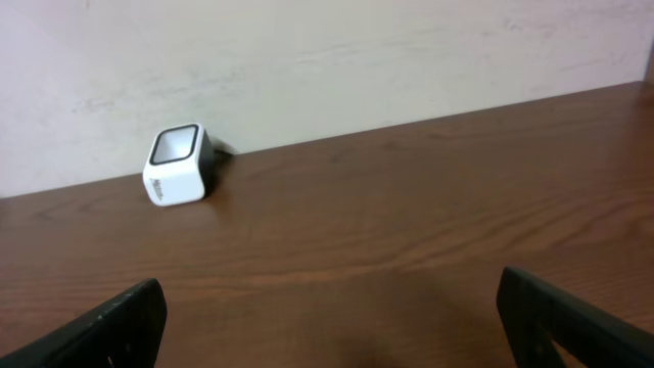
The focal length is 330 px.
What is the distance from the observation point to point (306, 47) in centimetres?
53.5

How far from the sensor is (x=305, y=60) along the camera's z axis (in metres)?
0.55

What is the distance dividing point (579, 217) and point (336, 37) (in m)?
0.41

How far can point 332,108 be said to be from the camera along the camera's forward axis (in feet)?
1.92

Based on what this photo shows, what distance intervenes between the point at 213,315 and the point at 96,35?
0.49 metres

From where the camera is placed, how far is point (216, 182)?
54.4cm

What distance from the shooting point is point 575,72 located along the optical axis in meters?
0.56

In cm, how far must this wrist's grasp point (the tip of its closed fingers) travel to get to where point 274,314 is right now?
22.1

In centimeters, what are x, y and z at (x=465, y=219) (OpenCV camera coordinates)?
(15.1, 3.9, 35.3)

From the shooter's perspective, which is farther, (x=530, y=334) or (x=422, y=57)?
(x=422, y=57)

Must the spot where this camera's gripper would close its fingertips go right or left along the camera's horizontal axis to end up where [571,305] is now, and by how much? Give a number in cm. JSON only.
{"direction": "right", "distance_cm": 5.3}

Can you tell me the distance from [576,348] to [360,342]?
211 millimetres

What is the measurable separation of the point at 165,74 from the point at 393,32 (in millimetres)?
384

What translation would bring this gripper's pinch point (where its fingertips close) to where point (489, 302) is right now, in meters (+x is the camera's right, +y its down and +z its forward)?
(0.133, 0.061, 0.169)

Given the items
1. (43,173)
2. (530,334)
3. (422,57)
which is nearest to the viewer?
(530,334)

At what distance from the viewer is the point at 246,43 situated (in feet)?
1.75

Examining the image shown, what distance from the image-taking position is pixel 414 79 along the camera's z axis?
561 mm

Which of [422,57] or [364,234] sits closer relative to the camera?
[364,234]

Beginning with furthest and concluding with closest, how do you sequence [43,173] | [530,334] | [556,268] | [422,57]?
[43,173]
[422,57]
[556,268]
[530,334]

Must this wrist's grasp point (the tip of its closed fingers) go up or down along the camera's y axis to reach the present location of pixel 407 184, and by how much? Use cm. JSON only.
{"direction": "up", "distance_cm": 3.2}

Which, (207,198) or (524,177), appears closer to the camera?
(524,177)

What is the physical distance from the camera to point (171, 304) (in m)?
0.33

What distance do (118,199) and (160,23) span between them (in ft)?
0.98

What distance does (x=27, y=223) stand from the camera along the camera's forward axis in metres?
0.55

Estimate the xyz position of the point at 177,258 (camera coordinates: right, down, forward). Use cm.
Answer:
(-17.5, 9.0, 39.3)

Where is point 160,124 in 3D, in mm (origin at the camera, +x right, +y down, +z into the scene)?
(-295, -106, 597)

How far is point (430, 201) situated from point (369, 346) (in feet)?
0.63
